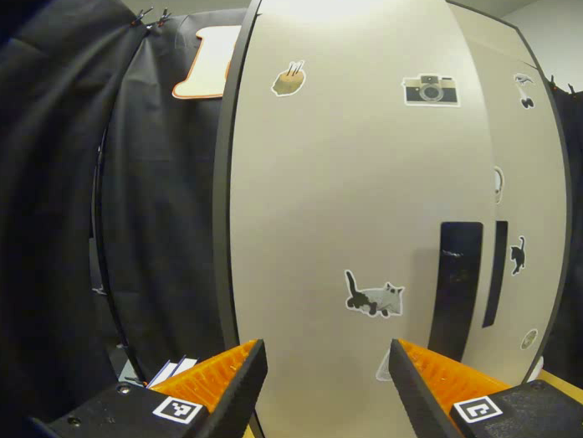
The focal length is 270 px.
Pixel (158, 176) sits 59.3 centimeters from the camera.
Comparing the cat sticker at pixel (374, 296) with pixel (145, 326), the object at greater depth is pixel (145, 326).
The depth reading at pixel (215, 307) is 62.9 centimeters.
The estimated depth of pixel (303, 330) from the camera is 25.0 centimeters.
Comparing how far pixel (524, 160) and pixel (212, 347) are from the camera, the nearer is pixel (524, 160).
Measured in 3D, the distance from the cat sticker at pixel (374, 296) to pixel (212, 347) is 58.5 centimeters.
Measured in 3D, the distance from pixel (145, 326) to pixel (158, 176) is 43.3 centimeters.
